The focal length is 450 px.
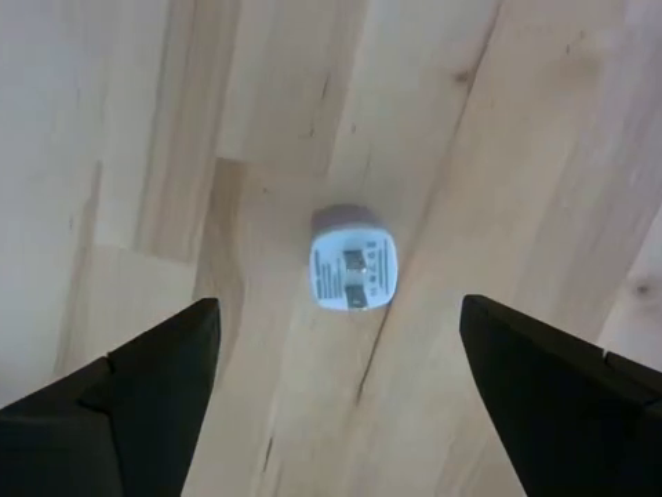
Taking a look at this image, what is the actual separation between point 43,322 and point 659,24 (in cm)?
29.0

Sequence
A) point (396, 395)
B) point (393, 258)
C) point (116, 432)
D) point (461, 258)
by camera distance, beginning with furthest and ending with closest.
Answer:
point (396, 395), point (461, 258), point (393, 258), point (116, 432)

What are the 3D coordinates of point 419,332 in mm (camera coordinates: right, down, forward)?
(42, 39, 214)

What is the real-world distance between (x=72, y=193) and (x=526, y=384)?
0.19 m

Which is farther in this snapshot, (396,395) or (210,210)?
(396,395)

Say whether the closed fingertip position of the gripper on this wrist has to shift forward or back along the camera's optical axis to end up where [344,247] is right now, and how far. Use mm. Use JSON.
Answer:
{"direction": "forward", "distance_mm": 47}

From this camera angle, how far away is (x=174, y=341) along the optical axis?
80 millimetres

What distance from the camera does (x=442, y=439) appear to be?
0.24 meters

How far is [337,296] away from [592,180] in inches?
4.74

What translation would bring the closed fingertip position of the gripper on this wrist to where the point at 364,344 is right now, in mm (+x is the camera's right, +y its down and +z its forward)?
(11, 28, 106)

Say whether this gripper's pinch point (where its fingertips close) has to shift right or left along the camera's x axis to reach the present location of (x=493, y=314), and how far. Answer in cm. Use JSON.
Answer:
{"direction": "right", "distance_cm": 2.8}

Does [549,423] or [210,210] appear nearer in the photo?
[549,423]

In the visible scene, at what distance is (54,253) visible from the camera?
198 millimetres

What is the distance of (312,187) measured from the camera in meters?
0.19

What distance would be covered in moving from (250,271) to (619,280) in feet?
0.55

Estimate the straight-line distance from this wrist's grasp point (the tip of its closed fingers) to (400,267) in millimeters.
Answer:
97

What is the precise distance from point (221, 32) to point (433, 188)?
0.10 m

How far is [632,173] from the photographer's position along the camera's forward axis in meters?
0.19

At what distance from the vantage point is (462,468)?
24.3 centimetres

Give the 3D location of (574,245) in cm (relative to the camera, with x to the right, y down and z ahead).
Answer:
(10.6, -0.2, 20.1)

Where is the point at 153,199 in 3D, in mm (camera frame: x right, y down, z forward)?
(-77, -21, 190)

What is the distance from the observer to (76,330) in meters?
0.21

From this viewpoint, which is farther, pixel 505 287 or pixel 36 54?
pixel 505 287

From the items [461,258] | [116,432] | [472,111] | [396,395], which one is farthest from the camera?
[396,395]

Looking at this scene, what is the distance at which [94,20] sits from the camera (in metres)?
0.17

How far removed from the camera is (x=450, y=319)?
212mm

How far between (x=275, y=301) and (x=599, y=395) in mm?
156
